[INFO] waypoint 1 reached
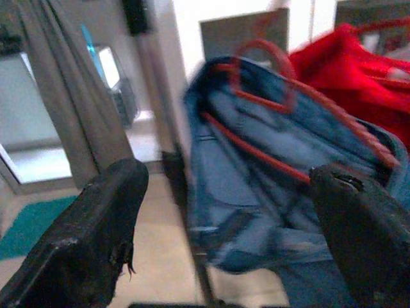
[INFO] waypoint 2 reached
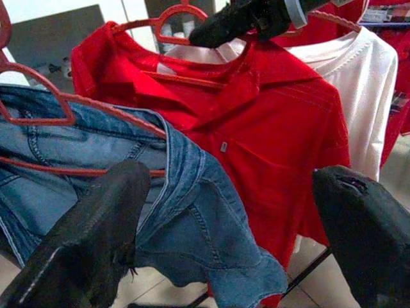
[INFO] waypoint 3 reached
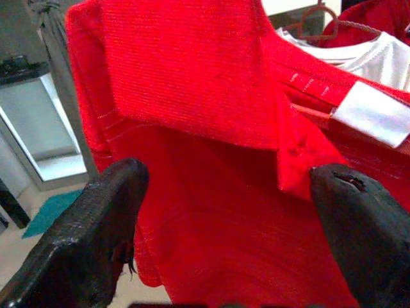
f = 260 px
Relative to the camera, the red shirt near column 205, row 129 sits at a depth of 9.5 cm.
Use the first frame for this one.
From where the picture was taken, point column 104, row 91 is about 98.1 cm away.
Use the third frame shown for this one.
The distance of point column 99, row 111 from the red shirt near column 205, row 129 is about 6.6 cm.
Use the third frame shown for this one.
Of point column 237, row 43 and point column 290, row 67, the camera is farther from point column 290, row 67.
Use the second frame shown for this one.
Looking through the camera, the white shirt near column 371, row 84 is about 38.2 cm away.
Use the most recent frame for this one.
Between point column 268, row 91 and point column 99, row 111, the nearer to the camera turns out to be point column 268, row 91.
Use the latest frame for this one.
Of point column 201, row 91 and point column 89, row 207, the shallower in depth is point column 89, row 207.
